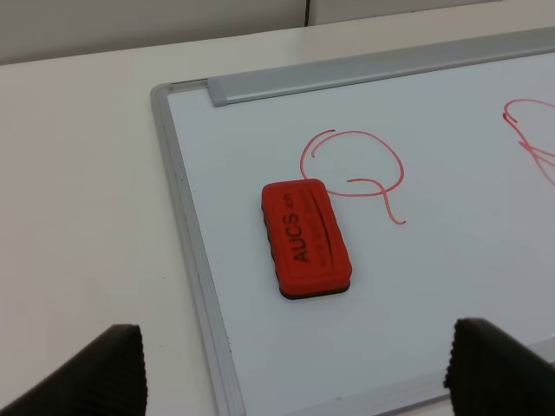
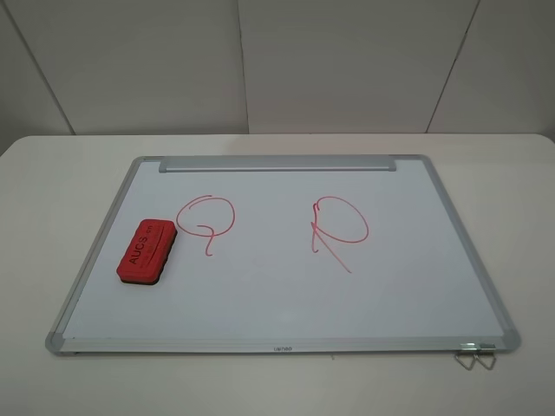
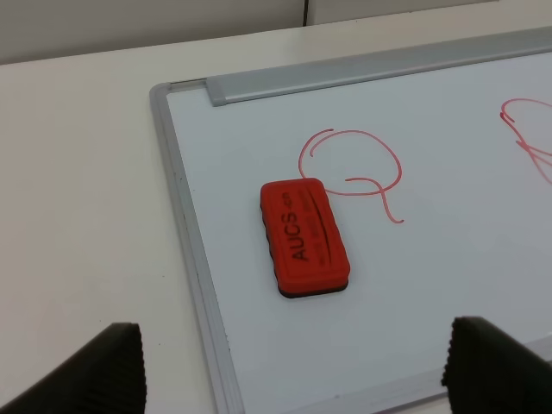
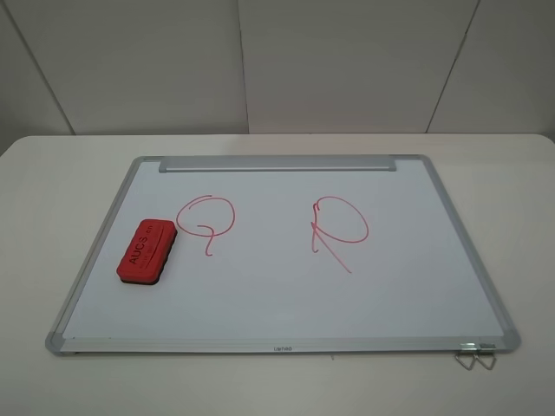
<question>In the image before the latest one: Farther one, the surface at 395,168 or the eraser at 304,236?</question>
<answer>The surface at 395,168.</answer>
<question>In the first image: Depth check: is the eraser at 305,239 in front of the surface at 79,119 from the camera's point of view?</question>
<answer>Yes.</answer>
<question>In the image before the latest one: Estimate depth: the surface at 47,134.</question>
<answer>20.9 in.</answer>
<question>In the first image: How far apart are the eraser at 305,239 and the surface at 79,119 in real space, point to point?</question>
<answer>11.1 in.</answer>
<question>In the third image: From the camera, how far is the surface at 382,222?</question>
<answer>18.5 in.</answer>
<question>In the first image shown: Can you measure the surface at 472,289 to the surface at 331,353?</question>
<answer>5.1 in.</answer>
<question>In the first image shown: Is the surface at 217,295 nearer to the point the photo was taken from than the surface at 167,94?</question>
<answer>Yes.</answer>
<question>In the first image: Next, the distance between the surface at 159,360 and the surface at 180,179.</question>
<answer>7.1 in.</answer>
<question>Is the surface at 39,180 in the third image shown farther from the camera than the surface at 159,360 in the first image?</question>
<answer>Yes.</answer>
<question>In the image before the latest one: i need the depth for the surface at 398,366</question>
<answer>15.1 in.</answer>
